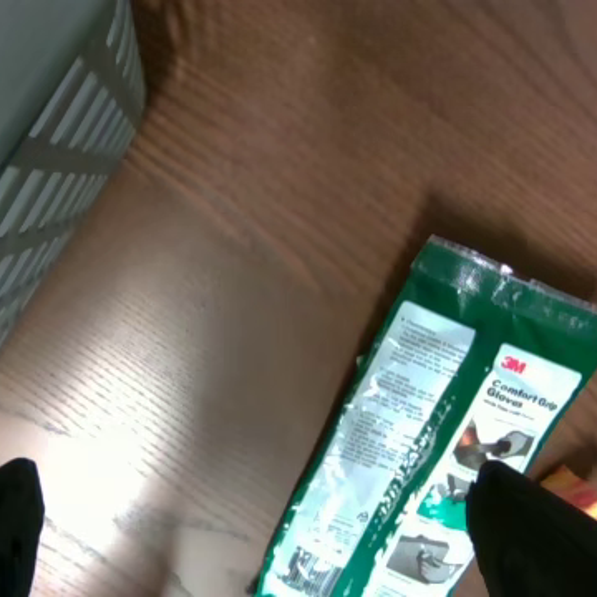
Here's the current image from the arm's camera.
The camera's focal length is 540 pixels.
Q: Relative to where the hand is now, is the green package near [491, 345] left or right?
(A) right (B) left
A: A
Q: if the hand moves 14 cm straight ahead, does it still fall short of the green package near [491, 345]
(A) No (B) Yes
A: B
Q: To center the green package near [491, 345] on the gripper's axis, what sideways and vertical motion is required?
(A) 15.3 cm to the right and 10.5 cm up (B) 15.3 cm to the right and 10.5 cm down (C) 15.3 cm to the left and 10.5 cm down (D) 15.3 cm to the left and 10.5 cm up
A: B
